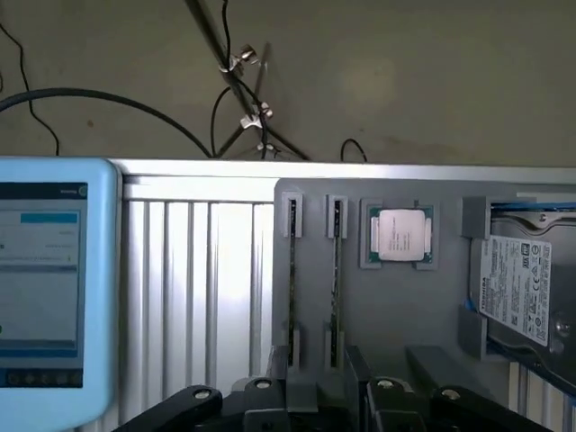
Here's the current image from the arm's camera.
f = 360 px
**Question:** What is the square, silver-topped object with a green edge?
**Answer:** A computer processor

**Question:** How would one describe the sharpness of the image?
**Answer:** Slightly soft, with fine text illegible

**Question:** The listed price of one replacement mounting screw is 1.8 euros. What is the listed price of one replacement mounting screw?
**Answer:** The listed price of one replacement mounting screw is 1.8 euros.

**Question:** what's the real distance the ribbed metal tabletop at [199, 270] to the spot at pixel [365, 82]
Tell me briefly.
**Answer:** About 103 centimeters, straight-line.

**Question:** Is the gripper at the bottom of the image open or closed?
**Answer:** Open

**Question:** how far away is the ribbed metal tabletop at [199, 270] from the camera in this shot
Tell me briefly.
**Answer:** Its depth is about 32 centimeters.

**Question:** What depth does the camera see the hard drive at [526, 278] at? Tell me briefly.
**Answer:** Somewhere near 22 centimeters.

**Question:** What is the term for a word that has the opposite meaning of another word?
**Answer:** A word with the opposite meaning of another is called an antonym.

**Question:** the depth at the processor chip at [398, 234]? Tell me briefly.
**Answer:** Roughly 29 centimeters.

